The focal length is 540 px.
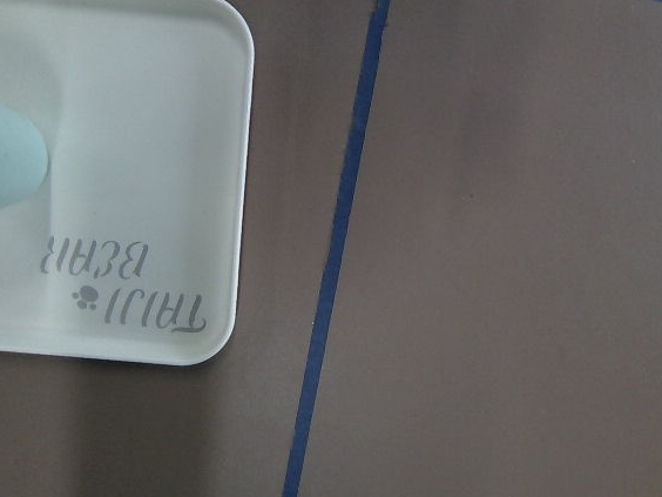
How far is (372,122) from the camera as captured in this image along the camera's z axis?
336 mm

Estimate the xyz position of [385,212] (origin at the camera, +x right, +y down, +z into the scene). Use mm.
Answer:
(35, -23, 343)

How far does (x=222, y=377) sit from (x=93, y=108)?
7.28 inches

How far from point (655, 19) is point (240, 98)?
0.261 m

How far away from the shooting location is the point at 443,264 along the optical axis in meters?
0.348

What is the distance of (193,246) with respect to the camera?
34.0 cm

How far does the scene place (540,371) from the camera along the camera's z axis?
35.9 cm

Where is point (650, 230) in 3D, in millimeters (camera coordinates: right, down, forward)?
(207, -11, 350)

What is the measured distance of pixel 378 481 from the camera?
0.364m

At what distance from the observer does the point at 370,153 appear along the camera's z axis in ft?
1.109

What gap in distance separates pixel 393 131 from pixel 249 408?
0.659ft

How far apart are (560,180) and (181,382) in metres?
0.275

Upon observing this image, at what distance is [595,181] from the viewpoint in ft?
1.133

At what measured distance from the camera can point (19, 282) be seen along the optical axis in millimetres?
339

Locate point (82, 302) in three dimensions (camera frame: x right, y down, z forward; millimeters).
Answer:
(-156, 34, 342)

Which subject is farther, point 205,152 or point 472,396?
point 472,396

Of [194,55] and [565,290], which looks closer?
[194,55]

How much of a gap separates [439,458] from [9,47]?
0.373 metres

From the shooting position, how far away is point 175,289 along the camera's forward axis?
34.3 cm

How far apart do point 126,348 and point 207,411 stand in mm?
66
